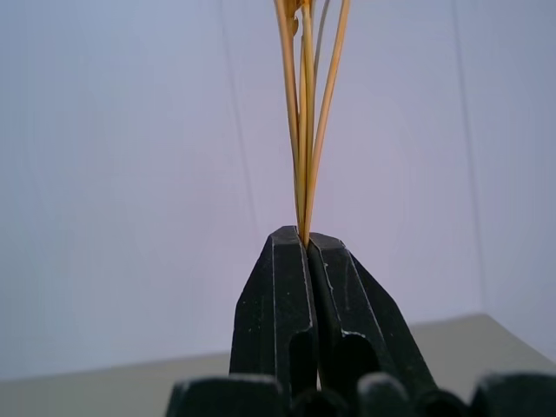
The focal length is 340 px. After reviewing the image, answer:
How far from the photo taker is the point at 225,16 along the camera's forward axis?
58.2cm

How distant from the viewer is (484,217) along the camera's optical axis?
635 millimetres

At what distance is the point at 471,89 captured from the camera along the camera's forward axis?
61.3 cm

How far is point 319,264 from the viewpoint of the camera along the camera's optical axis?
0.073m

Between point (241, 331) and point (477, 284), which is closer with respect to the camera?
point (241, 331)

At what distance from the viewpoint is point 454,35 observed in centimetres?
60.1

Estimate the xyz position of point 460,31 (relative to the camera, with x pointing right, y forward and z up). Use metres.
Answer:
(0.331, 0.601, 0.313)

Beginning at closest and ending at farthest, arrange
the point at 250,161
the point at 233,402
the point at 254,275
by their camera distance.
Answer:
the point at 233,402 < the point at 254,275 < the point at 250,161

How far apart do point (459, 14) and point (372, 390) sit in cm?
72.7

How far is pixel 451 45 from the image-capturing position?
603mm

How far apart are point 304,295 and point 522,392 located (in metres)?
0.035

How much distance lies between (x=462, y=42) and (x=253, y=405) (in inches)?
28.57

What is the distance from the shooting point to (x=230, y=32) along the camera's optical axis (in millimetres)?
586

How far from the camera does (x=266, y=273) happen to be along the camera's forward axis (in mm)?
70

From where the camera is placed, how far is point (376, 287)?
69mm

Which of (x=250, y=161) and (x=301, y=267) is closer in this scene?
(x=301, y=267)

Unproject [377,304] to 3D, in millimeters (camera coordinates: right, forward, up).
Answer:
(20, 65, -18)

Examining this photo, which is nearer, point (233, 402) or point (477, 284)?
point (233, 402)

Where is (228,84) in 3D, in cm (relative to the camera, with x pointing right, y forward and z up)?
(-7.8, 60.0, 21.6)

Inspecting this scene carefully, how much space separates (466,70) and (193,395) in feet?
2.358

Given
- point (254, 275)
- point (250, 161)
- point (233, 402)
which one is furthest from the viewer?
point (250, 161)
